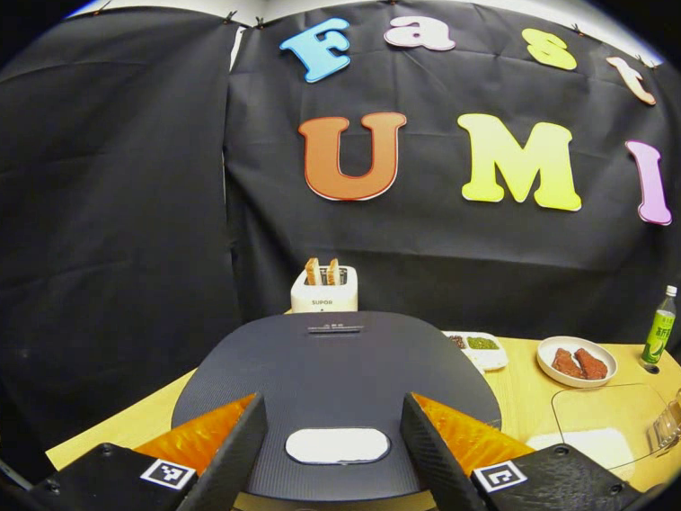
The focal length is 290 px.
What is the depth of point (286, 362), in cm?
20.1
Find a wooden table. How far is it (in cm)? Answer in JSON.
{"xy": [133, 417], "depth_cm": 29.1}
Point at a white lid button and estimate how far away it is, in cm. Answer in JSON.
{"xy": [338, 445], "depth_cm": 12.4}
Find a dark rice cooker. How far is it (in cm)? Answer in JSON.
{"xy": [335, 367], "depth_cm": 19.6}
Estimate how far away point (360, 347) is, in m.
0.22
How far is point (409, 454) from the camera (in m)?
0.12
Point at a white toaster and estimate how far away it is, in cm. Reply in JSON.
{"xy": [324, 291], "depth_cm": 47.1}
